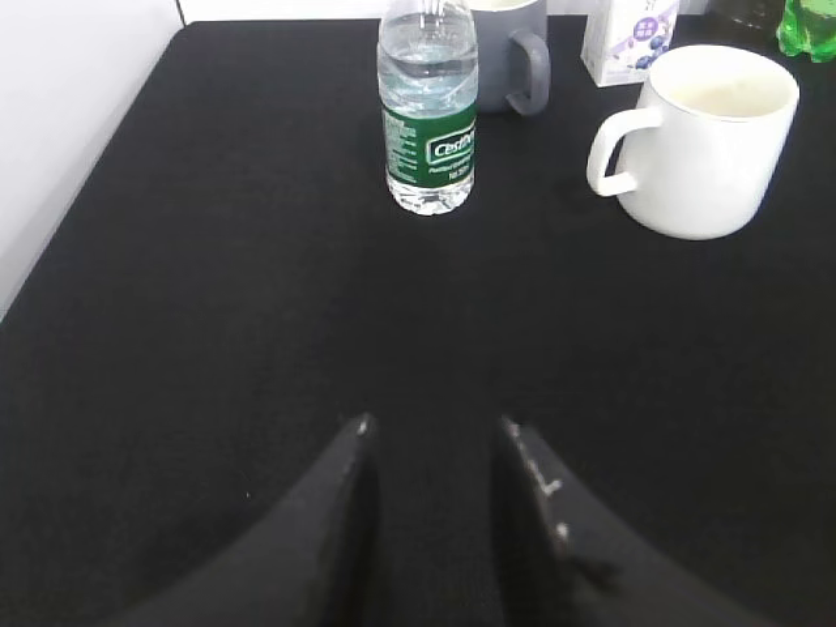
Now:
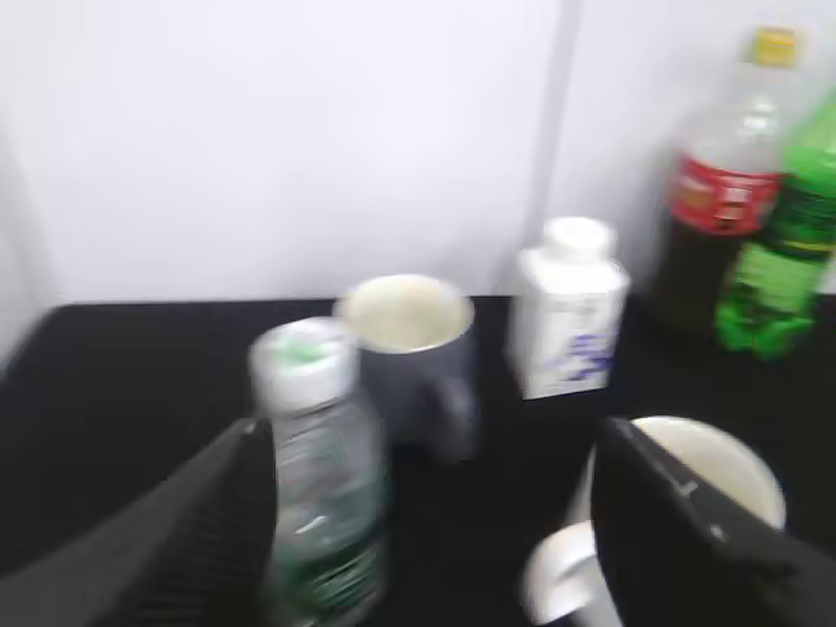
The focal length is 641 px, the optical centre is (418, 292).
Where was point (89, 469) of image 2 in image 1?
[234, 121]
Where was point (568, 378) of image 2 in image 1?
[633, 65]
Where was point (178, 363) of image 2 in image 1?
[292, 60]
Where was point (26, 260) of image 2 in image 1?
out of view
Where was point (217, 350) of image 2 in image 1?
[324, 53]
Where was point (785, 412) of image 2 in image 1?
[830, 97]
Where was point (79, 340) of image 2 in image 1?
[207, 44]
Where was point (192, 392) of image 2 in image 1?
[307, 78]
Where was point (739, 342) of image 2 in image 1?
[797, 47]
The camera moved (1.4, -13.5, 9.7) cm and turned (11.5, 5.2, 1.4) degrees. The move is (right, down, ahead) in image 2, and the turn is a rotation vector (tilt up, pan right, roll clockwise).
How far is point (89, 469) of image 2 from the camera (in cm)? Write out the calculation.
Same point in image 1: (234, 121)
Lens distortion: small
With the camera's turn undone = (234, 121) rotated by (-11.5, -5.2, -1.4) degrees = (173, 256)
Parallax in y = 256 - 469 = -213 px
Pixels from centre = 256 - 292 = -36 px
Depth = (focal length * move down - pixels from centre * move ahead) / parallax = (641 * (-13.5) - (-36) * 9.7) / (-213) = (-8653.5 - (-349.2)) / (-213) = -8304.3 / (-213) = 39.0 cm
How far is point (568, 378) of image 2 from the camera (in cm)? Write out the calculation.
Same point in image 1: (633, 65)
Lens distortion: small
With the camera's turn undone = (633, 65) rotated by (-11.5, -5.2, -1.4) degrees = (558, 202)
Parallax in y = 202 - 378 = -176 px
Pixels from centre = 202 - 292 = -90 px
Depth = (focal length * move down - pixels from centre * move ahead) / parallax = (641 * (-13.5) - (-90) * 9.7) / (-176) = (-8653.5 - (-873)) / (-176) = -7780.5 / (-176) = 44.2 cm
